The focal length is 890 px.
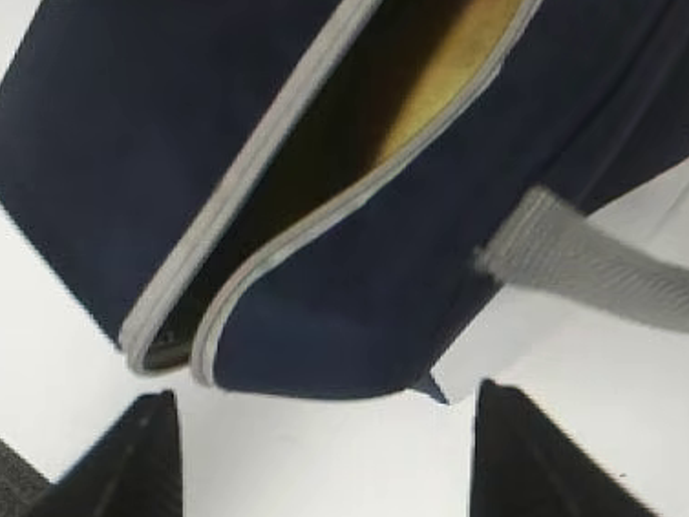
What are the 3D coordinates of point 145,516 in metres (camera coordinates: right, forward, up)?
(-0.022, 0.098, -0.028)

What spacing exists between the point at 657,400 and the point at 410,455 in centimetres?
10.1

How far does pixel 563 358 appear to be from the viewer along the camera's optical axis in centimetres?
36.3

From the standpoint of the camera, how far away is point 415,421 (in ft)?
1.236

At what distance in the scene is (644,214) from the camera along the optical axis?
361 mm

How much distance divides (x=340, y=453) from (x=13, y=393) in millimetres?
169

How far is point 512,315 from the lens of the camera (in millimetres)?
371

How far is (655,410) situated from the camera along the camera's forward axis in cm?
35.0

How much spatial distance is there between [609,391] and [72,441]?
0.245 metres

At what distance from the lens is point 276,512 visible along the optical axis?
1.276 ft

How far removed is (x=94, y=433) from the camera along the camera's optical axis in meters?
0.420

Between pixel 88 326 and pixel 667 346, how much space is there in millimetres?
260

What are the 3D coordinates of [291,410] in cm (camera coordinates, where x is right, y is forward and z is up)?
(-2.3, 39.3, -6.7)

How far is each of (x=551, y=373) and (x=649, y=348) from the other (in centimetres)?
3.9

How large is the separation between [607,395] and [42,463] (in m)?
0.261

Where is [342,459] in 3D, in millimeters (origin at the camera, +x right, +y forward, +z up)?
(-1, 383, -86)

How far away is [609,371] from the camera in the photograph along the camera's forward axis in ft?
1.170

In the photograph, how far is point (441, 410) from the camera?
0.374 meters
